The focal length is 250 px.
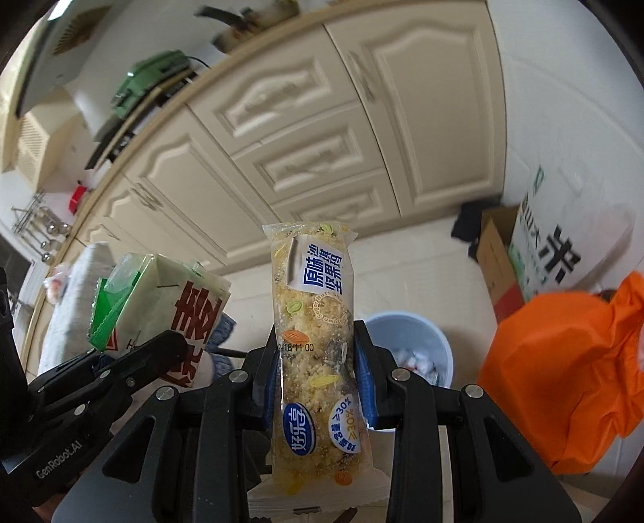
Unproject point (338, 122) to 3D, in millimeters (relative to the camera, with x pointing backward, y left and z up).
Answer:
(-584, -59, 379)

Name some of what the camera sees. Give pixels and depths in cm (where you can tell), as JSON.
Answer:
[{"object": "orange bag", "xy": [571, 369]}, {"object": "bin", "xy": [410, 342], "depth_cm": 61.9}, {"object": "cardboard box", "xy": [499, 265], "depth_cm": 53.7}, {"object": "long yellow snack-bar wrapper", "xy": [316, 345], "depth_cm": 9.6}]

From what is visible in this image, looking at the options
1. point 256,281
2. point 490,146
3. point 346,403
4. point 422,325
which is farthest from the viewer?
point 256,281

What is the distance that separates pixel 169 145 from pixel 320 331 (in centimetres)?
79.3

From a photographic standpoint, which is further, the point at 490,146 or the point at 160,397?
the point at 490,146

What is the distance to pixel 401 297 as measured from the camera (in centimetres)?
80.9

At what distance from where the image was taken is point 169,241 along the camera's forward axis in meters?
1.01

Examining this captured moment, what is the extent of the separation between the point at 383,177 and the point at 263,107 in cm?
41.8

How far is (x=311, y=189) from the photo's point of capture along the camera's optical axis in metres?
0.78

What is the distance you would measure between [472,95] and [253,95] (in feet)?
1.93

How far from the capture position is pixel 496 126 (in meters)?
0.51

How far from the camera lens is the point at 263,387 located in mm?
74

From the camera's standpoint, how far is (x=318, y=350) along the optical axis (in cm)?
9.5

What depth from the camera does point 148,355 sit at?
0.10 meters

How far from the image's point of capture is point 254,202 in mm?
832

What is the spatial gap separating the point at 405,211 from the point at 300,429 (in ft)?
2.87

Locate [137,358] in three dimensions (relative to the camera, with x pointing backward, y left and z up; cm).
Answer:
(-9.7, 9.2, -4.8)

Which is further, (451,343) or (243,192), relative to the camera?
(243,192)
